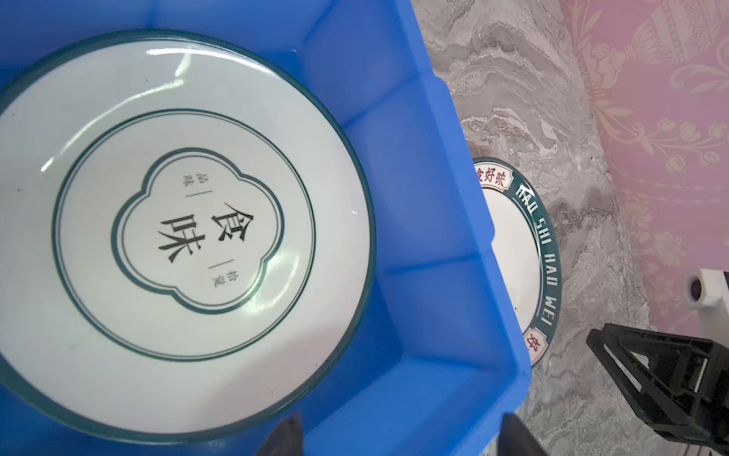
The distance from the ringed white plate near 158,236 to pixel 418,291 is 0.144 metres.
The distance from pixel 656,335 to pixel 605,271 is 0.181 metres.
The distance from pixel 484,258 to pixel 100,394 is 0.177 metres.
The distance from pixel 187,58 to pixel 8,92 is 0.068 metres.
